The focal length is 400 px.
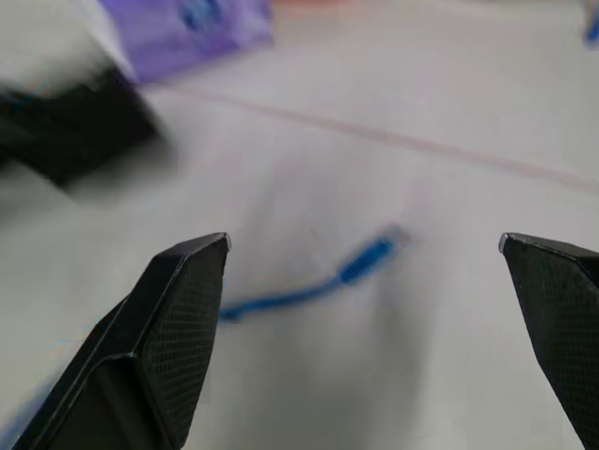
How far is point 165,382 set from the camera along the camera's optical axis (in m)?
0.07

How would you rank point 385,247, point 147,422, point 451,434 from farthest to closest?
point 385,247
point 451,434
point 147,422

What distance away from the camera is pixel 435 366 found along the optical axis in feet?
0.52

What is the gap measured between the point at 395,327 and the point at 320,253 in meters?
0.05

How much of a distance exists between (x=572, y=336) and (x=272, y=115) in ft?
0.71

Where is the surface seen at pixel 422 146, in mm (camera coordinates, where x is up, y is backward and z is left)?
(48, -244, -76)

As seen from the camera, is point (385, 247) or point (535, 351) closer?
point (535, 351)

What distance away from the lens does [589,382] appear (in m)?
0.07

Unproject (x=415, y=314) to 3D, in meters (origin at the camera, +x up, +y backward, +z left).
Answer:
(-0.039, -0.173, -0.051)

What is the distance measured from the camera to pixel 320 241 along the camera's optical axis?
0.647 feet

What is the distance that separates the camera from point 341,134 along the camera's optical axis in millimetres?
250

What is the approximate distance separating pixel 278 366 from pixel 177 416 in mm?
94

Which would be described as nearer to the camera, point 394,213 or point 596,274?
point 596,274

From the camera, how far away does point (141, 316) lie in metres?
0.06

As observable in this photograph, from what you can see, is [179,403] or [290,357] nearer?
[179,403]

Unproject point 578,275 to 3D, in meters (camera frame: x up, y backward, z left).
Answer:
(-0.009, -0.072, -0.051)

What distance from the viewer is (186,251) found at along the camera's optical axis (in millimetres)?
80

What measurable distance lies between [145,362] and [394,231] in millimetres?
160

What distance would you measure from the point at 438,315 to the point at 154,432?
0.14 meters

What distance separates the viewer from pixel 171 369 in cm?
6.6

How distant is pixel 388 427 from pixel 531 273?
0.09m

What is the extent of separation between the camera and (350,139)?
247mm

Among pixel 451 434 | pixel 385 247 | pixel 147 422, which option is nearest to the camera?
pixel 147 422
